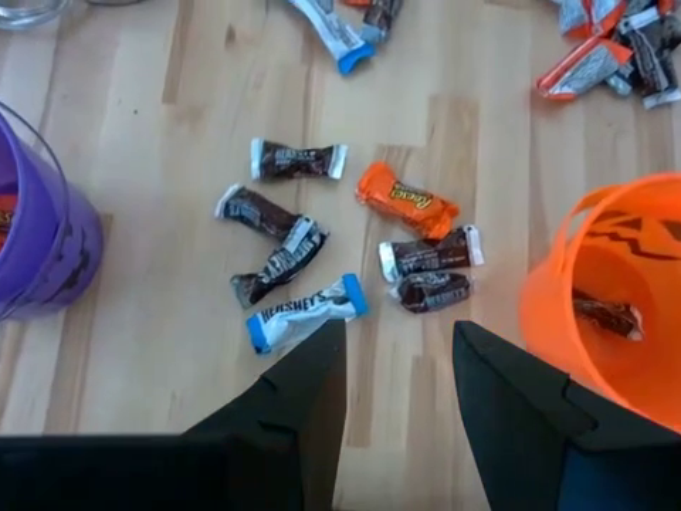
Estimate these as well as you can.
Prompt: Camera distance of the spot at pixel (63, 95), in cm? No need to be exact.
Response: approx. 39 cm

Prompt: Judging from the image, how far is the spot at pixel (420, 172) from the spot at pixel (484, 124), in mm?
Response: approx. 70 mm

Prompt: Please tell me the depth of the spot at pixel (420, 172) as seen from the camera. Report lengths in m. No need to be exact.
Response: approx. 0.37 m

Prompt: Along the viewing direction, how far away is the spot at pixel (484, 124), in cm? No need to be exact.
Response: approx. 38 cm

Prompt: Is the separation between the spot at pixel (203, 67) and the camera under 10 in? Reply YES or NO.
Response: NO

